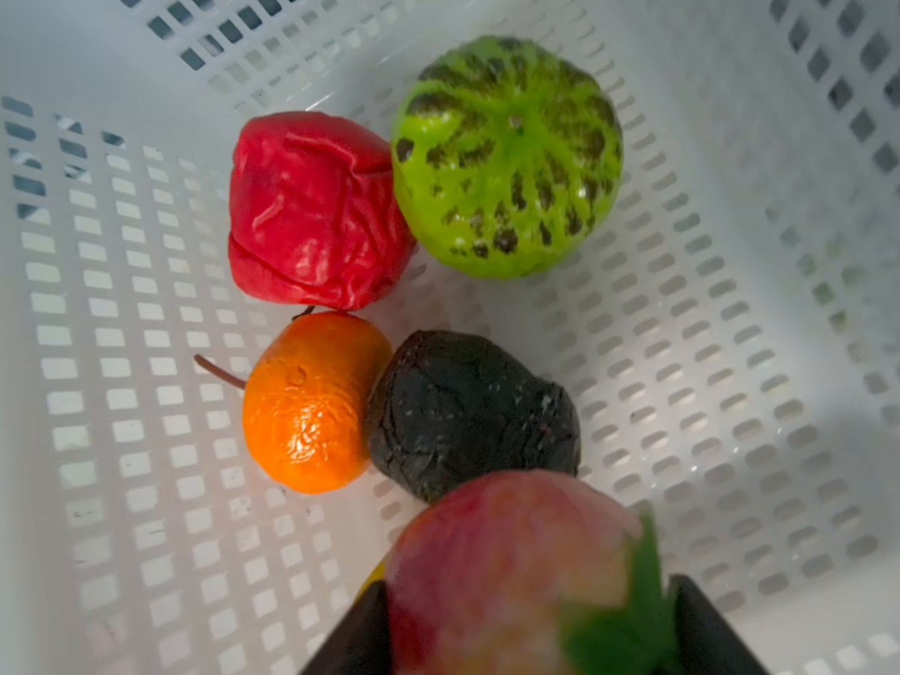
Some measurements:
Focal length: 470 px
Q1. Zoomed in at the bottom of this image and scrolling up, which of the red fruit seen at (312, 213) or the green leaf comes into view first? Format: JSON
A1. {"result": "the green leaf"}

Q2. If you scanned the image starting at its right edge, which would you reach last, the red fruit seen at (312, 213) or the green leaf? Format: JSON
A2. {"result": "the red fruit"}

Q3. Cutting the print down the middle and keeping only the right piece, would you still have most of the green leaf? Format: JSON
A3. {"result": "yes"}

Q4. Would a camera move just long enough to touch the green leaf be too short to touch the red fruit seen at (312, 213)? Format: JSON
A4. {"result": "yes"}

Q5. If the two objects were slid sideways until they lined up along the camera's line of sight, which would be blocked from view, the red fruit seen at (312, 213) or the green leaf? Format: JSON
A5. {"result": "the red fruit"}

Q6. If this photo were flipped upside down, would the green leaf appear below the red fruit seen at (312, 213)? Format: JSON
A6. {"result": "no"}

